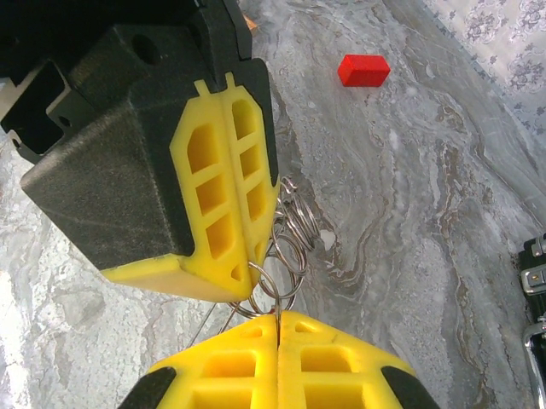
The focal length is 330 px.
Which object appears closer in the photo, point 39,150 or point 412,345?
point 39,150

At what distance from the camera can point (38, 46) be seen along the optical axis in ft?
0.209

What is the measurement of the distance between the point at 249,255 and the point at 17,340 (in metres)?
0.233

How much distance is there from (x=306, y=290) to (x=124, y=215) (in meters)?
0.248

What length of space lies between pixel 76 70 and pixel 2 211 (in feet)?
0.899

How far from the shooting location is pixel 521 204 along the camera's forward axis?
42.6 cm

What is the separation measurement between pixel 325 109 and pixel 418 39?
0.276m

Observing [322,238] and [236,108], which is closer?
[236,108]

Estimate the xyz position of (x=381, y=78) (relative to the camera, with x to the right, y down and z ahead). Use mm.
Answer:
(147, -172, 452)

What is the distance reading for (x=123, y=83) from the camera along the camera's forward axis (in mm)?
65

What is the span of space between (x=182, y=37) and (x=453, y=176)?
425mm

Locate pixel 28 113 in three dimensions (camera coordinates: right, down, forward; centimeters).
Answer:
(-6.5, -2.4, 8.8)

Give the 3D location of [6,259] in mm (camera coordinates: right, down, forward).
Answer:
(-207, 42, 254)

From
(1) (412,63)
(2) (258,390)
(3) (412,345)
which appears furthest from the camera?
(1) (412,63)

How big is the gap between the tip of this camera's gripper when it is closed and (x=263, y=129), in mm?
59

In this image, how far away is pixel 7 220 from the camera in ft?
0.878

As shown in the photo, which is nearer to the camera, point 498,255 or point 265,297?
point 265,297

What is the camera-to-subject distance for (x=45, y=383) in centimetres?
22.5

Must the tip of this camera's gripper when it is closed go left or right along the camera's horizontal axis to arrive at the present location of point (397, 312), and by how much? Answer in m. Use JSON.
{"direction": "right", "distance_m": 0.116}

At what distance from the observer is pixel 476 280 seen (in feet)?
1.159

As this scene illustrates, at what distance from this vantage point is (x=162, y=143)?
0.066 meters

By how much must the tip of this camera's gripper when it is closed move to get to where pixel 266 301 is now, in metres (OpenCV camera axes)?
(-0.008, 0.047, 0.192)

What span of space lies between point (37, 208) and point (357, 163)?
32.2cm

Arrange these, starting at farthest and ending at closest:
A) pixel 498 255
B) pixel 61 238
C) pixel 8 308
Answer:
1. pixel 498 255
2. pixel 61 238
3. pixel 8 308

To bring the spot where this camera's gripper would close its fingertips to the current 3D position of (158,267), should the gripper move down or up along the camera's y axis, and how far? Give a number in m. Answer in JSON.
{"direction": "up", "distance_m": 0.021}

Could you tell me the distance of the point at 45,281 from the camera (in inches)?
9.99

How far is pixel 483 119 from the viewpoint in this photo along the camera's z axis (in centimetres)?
49.4
